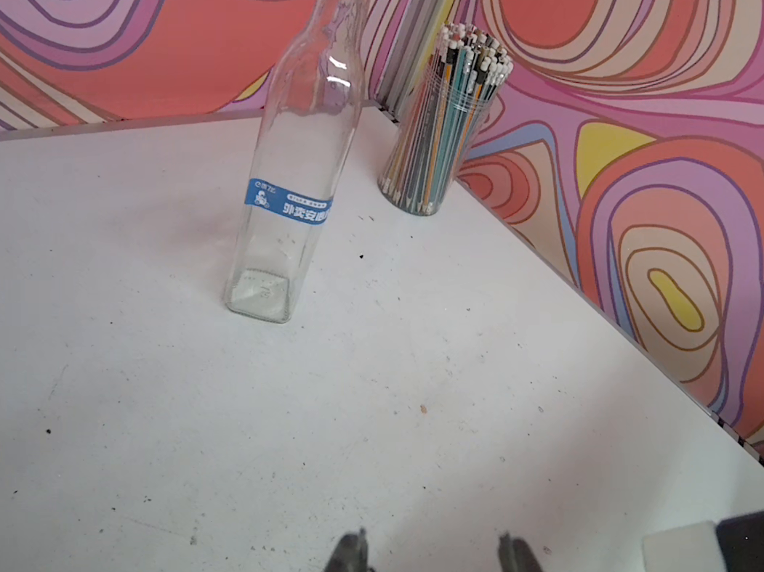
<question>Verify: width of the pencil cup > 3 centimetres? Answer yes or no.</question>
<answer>Yes</answer>
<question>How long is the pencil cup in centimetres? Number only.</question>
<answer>15.2</answer>
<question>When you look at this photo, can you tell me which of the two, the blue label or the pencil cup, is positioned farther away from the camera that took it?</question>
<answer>pencil cup</answer>
